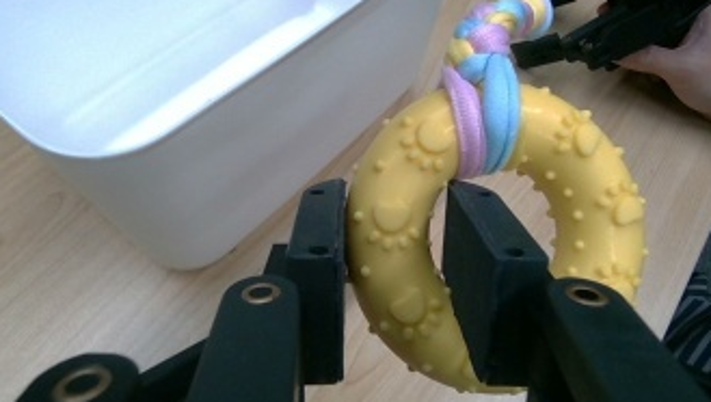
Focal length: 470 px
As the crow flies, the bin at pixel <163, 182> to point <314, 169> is fourteen centimetres.
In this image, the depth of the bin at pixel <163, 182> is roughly eighteen centimetres.
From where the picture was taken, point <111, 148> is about thirty-two centimetres away.
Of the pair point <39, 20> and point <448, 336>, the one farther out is point <39, 20>.
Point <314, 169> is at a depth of thirty-two centimetres.
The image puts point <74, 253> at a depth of twenty-nine centimetres.
